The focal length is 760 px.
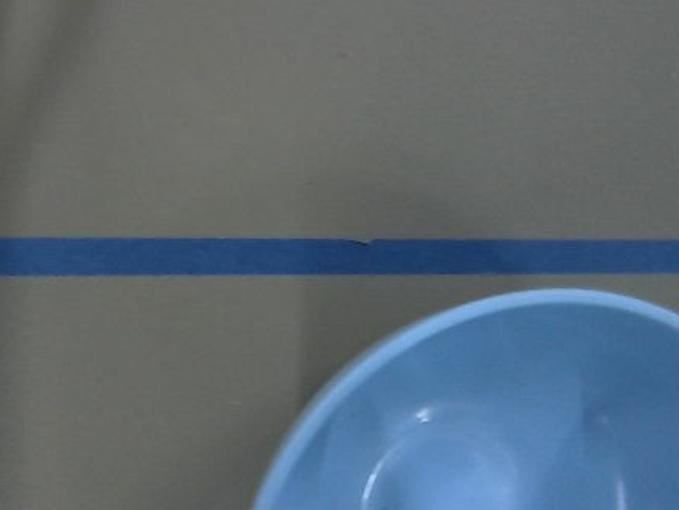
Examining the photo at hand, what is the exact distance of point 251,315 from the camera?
20.4 cm

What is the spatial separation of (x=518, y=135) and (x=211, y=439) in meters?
0.118

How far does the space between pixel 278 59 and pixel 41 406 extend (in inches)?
4.31

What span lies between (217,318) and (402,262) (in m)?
0.052

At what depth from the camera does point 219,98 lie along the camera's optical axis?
0.199m

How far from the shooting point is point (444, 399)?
20.0 centimetres

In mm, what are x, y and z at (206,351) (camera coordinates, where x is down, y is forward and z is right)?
(26, 203, -35)

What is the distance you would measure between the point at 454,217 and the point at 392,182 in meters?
0.020

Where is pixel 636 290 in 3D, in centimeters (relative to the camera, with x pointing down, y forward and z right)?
(1.0, 21.8, 8.6)

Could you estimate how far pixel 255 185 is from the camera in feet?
0.661

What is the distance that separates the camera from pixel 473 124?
208 mm

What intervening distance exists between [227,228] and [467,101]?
2.92 inches

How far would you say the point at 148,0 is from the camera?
195 millimetres

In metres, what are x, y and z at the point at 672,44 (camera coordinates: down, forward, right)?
(-0.061, 0.215, 0.096)

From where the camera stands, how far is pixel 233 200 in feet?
0.660

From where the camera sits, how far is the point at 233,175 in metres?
0.201

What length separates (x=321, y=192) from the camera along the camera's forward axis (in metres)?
0.204

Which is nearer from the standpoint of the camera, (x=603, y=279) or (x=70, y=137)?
(x=70, y=137)
